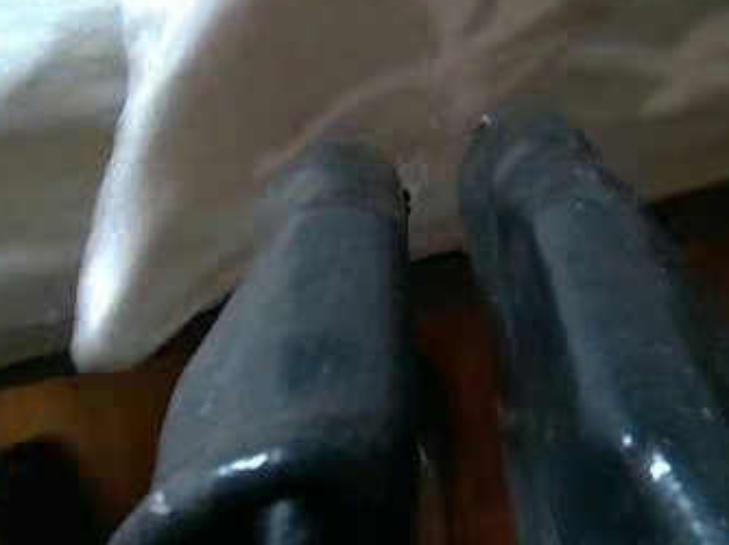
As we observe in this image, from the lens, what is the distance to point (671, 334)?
0.201 feet

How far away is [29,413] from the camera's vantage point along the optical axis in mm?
699

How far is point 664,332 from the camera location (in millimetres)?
61

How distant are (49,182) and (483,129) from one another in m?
0.146

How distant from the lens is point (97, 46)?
0.196 meters

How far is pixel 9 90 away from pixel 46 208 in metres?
0.030

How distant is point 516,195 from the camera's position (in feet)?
0.246

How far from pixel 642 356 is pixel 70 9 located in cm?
17.3

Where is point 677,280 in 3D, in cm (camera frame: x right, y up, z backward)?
(2.4, -0.1, -6.6)

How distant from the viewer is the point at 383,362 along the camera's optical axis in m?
0.062

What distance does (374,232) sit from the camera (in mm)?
70

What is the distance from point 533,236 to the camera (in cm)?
6.9

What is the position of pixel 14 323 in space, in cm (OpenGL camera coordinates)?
(-10.1, -1.5, -25.7)

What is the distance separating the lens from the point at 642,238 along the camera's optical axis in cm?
6.8

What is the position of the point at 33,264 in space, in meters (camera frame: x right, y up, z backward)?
(-0.087, 0.002, -0.235)
